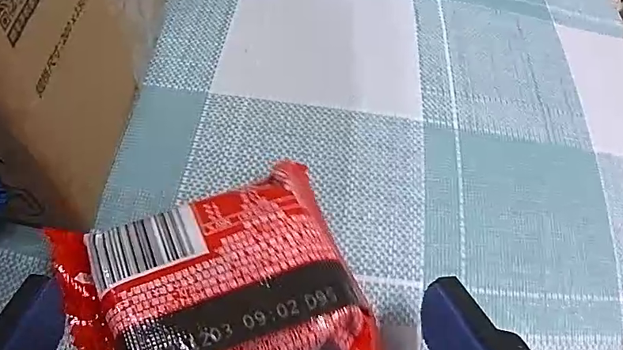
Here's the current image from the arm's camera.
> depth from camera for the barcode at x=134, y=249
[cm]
11.2 centimetres
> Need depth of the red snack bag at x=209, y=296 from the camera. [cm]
10.2 centimetres
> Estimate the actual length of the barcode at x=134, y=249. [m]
0.028 metres
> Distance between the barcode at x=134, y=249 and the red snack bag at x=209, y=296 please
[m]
0.023 metres
